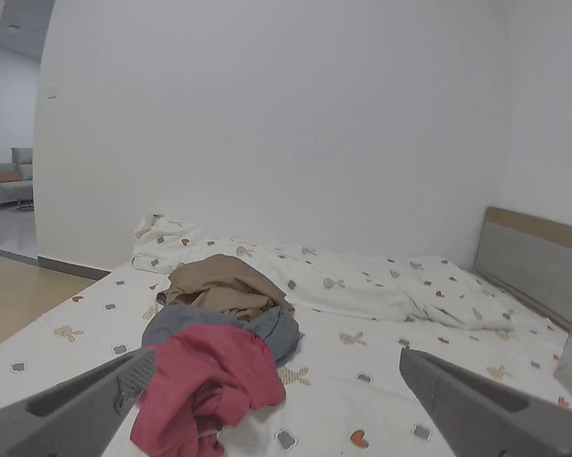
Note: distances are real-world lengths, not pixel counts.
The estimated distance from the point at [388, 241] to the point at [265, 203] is 2.3 feet.
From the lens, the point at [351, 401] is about 1.7 feet away.
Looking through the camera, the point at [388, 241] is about 4.7 feet away.
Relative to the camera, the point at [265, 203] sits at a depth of 4.5 feet.
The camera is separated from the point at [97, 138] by 4.3 feet.
